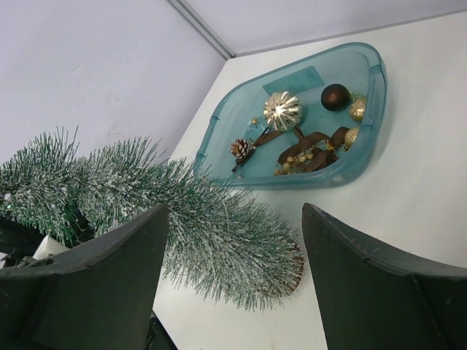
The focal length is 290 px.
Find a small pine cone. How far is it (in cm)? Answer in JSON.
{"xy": [238, 149], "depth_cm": 60.6}
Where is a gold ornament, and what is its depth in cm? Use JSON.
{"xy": [282, 109], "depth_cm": 52.3}
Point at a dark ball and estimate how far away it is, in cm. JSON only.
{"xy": [336, 98], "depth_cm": 48.2}
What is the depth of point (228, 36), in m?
0.880
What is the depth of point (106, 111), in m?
0.795
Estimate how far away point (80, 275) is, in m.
0.066
